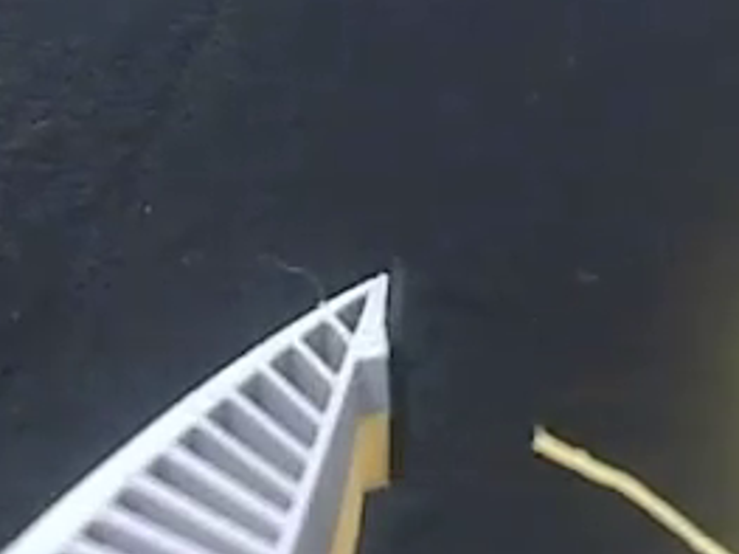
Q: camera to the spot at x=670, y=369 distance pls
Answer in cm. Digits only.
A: 26.8
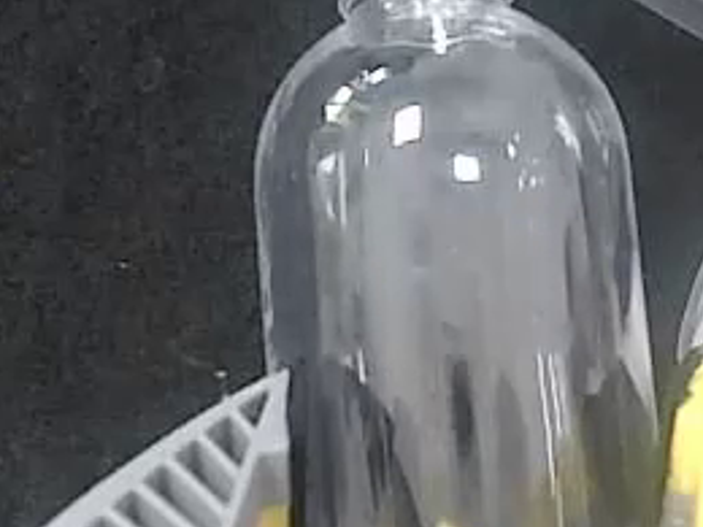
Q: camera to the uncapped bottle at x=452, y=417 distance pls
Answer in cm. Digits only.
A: 12.7
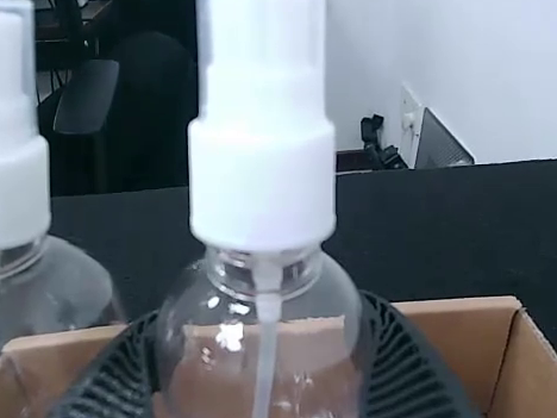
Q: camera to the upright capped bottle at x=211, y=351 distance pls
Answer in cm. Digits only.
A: 10.3
